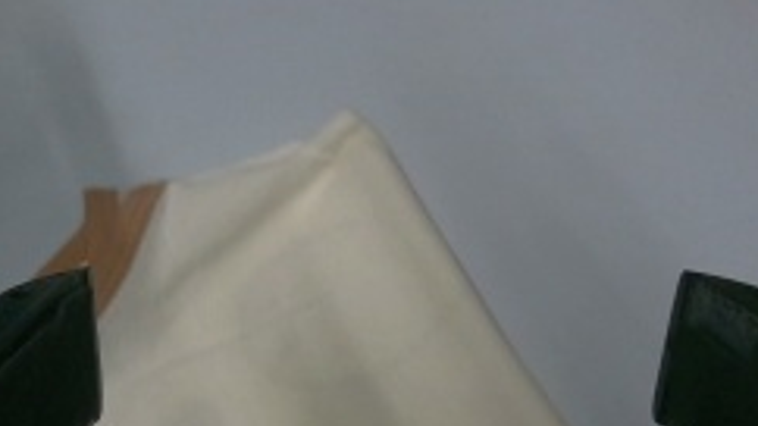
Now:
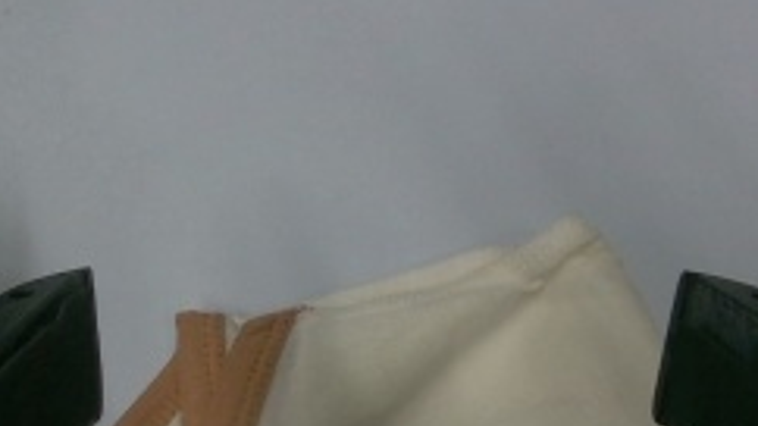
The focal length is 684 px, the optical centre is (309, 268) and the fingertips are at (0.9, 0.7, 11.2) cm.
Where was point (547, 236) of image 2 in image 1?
[334, 123]
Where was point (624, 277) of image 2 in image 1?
[385, 149]
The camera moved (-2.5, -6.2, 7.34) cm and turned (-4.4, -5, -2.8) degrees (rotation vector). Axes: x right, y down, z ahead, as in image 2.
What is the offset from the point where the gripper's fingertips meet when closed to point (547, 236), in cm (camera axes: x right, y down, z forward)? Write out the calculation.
Match in image 1: (334, 123)
Lens distortion: small
With the camera's turn undone = (334, 123) rotated by (4.4, 5, 2.8) degrees = (404, 69)
Shift in y = 69 - 236 = -167 px
Pixels from centre = 69 - 268 = -199 px
Depth = (focal length · move down - pixels from centre · move ahead) / shift = (684 · (-6.2) - (-199) · 7.34) / (-167) = (-4240.8 - (-1460.66)) / (-167) = -2780.14 / (-167) = 16.6 cm
Right of the camera = (x - centre x) · depth / focal length = (547 - 309) · 16.6 / 684 = 5.8 cm
Down from the camera = (y - centre y) · depth / focal length = (236 - 268) · 16.6 / 684 = -0.8 cm
Offset = (right, down, depth) - fingertips = (5.8, -0.8, 16.6) - (0.9, 0.7, 11.2) = (4.9, -1.5, 5.4) cm
Would closing now pinch that exact spot? no
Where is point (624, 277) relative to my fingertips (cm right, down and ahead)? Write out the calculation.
Match in image 1: (385, 149)
Lens distortion: small
With the camera's turn undone = (385, 149) rotated by (4.4, 5, 2.8) degrees = (455, 97)
Shift in y = 97 - 277 = -180 px
Pixels from centre = 97 - 268 = -171 px
Depth = (focal length · move down - pixels from centre · move ahead) / shift = (684 · (-6.2) - (-171) · 7.34) / (-180) = (-4240.8 - (-1255.14)) / (-180) = -2985.66 / (-180) = 16.6 cm
Right of the camera = (x - centre x) · depth / focal length = (624 - 309) · 16.6 / 684 = 7.6 cm
Down from the camera = (y - centre y) · depth / focal length = (277 - 268) · 16.6 / 684 = 0.2 cm
Offset = (right, down, depth) - fingertips = (7.6, 0.2, 16.6) - (0.9, 0.7, 11.2) = (6.7, -0.5, 5.4) cm
Would closing now pinch that exact spot? no
